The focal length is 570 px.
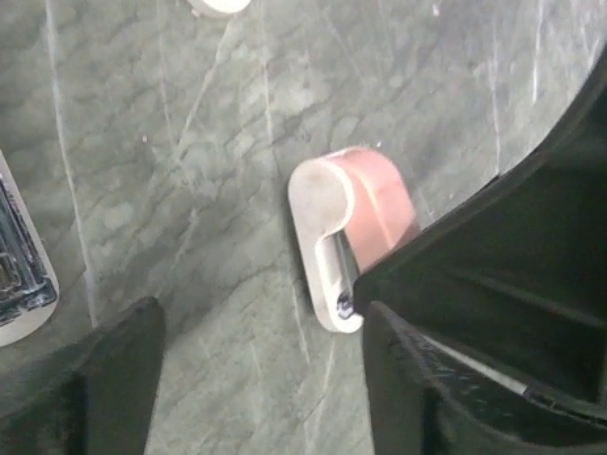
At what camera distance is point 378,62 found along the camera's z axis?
248mm

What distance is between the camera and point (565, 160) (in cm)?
13.2

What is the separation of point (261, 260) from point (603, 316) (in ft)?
0.366

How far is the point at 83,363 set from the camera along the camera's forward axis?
0.095m

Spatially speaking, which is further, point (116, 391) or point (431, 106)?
point (431, 106)

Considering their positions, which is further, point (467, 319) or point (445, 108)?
point (445, 108)

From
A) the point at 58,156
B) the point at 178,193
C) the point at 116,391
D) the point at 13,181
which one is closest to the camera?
the point at 116,391

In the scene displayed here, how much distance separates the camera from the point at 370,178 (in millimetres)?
181

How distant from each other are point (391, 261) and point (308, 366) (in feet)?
0.220

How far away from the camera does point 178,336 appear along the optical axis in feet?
0.597

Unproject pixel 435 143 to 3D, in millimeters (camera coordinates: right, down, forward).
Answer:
(63, -40, 274)

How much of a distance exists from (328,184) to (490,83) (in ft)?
0.538

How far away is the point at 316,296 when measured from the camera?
21.3 centimetres

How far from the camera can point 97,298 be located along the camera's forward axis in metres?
0.165

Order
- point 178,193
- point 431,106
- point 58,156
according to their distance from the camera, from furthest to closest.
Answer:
point 431,106
point 178,193
point 58,156

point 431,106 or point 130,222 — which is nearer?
point 130,222

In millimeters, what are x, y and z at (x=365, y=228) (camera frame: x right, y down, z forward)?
(20, 1, 183)

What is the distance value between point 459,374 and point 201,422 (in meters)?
0.117

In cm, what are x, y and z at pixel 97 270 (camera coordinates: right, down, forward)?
(-6.1, 1.3, 16.5)

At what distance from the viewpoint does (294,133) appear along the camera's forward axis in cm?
21.6

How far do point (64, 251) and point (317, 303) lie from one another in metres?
0.095

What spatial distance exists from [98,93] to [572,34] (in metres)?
0.323

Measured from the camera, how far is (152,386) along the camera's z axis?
132 mm
